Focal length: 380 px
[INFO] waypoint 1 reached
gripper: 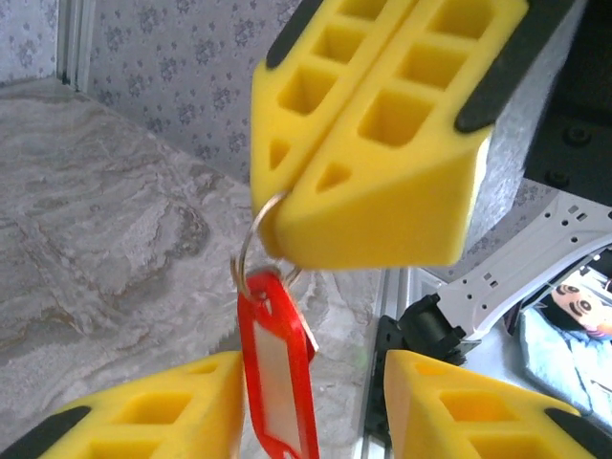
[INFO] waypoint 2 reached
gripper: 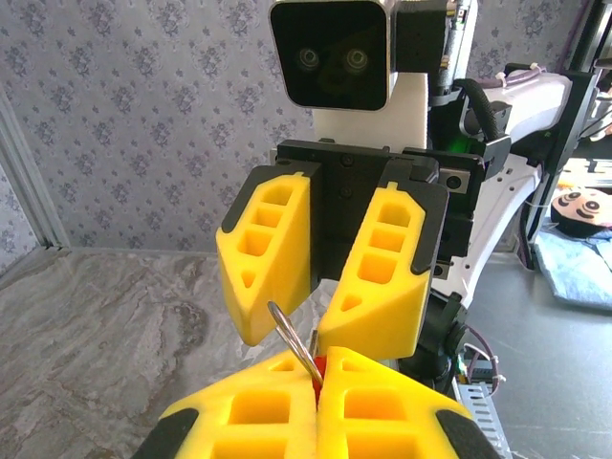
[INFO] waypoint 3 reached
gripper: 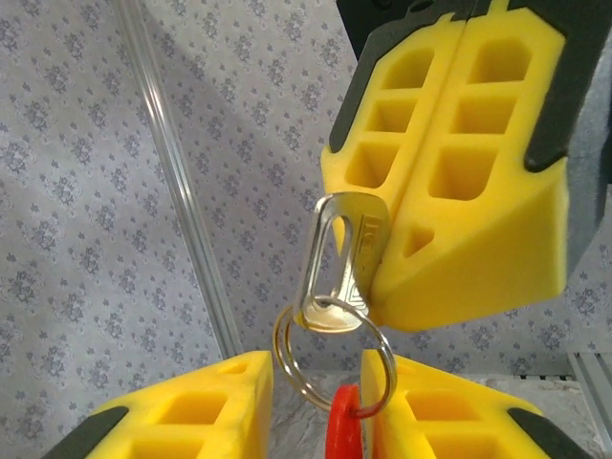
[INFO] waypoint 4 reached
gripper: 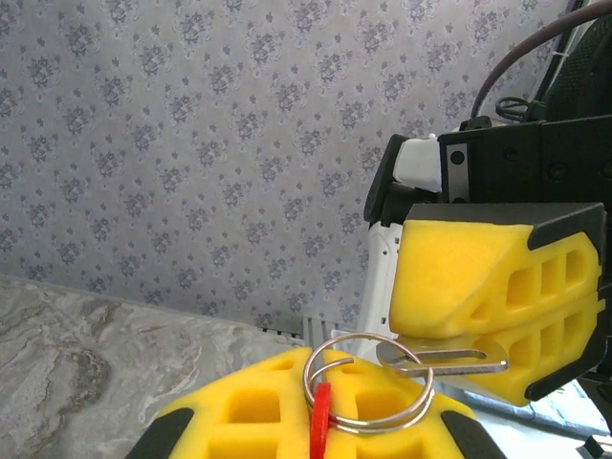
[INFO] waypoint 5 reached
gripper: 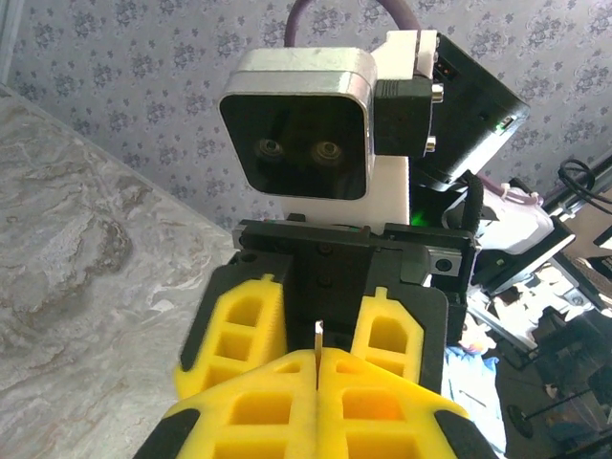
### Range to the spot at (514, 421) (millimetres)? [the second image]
Approximately 470 millimeters.

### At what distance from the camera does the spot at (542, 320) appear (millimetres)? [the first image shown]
Approximately 800 millimeters.

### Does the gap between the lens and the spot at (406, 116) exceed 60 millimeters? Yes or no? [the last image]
Yes.

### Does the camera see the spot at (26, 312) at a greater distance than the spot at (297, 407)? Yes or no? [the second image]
Yes.

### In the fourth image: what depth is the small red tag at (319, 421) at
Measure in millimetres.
Estimated at 61 millimeters.

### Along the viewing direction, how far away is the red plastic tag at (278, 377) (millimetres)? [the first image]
I'd say 81 millimeters.

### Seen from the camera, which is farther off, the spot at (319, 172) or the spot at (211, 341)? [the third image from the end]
It would be the spot at (211, 341).

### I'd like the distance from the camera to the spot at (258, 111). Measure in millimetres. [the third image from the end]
Somewhere near 771 millimeters.

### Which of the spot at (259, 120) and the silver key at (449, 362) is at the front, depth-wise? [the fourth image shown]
That's the silver key at (449, 362).

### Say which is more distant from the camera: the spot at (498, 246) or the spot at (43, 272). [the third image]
The spot at (43, 272) is further away.

